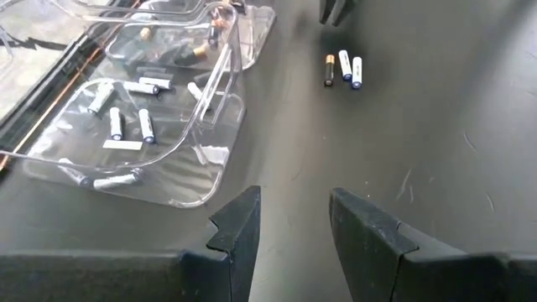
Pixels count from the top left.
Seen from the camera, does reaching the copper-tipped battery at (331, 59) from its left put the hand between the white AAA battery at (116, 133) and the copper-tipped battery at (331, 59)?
Yes.
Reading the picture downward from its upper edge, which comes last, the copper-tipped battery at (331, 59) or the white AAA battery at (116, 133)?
The white AAA battery.
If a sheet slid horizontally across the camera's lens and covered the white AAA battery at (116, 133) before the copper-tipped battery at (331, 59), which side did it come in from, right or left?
Left.
